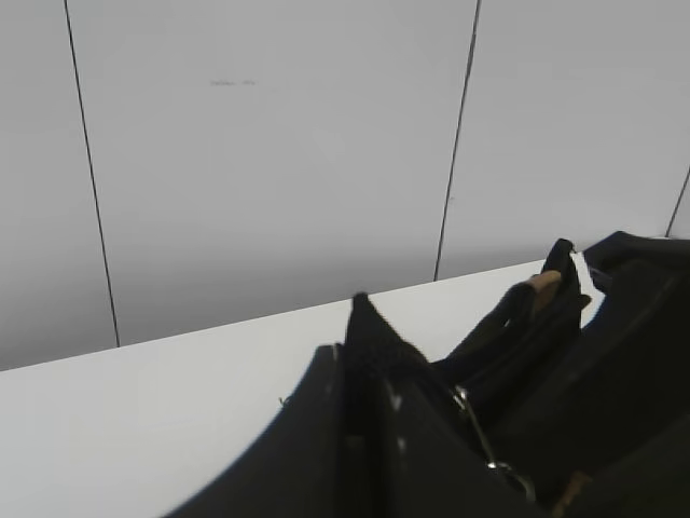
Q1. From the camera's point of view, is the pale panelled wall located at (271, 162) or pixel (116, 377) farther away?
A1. The pale panelled wall located at (271, 162) is more distant.

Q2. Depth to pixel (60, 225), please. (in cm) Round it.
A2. It's roughly 51 cm from the lens.

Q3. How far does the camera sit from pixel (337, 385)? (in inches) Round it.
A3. 4 in, roughly.

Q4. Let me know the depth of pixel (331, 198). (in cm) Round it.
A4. About 61 cm from the camera.

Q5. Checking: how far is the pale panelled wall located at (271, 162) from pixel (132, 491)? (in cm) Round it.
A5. Around 33 cm.

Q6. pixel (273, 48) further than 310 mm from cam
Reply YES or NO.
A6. YES

